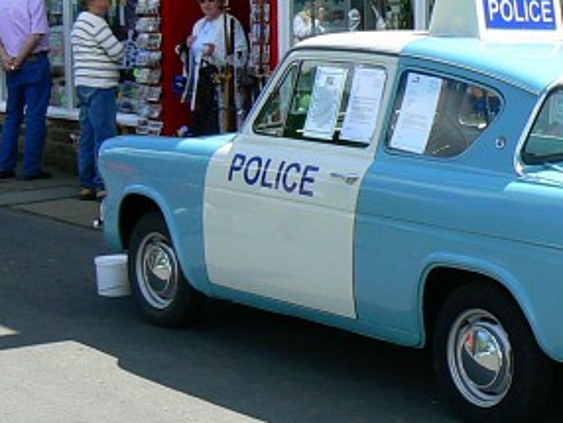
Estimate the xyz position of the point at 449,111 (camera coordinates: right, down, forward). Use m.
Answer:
(0.75, -0.45, 6.74)

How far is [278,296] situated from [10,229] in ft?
16.4

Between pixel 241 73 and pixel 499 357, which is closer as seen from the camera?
pixel 499 357

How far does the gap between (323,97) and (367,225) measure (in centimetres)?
82

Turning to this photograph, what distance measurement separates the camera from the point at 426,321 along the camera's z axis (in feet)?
22.1

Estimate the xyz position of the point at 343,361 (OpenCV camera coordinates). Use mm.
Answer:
(320, 768, 7830)

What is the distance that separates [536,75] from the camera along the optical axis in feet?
21.4

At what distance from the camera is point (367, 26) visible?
39.7ft

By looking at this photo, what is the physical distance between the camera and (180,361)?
7.79 m

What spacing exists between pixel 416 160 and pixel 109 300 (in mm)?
3120

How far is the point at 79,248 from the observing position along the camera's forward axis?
435 inches

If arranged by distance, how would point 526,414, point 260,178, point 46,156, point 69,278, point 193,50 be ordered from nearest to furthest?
point 526,414, point 260,178, point 69,278, point 193,50, point 46,156

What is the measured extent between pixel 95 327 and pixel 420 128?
261 cm

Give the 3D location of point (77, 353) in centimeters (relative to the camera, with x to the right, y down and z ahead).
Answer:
(-106, 74, 798)

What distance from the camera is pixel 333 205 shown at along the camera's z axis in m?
7.03

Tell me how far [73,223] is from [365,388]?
5.32 m

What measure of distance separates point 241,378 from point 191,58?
5910 mm

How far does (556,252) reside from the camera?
6.00 metres

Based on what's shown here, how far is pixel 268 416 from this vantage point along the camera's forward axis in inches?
268

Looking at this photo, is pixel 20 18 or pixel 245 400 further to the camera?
pixel 20 18

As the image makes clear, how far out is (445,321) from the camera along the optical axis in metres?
6.60

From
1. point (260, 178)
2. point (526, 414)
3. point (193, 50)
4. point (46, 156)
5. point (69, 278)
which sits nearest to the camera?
point (526, 414)
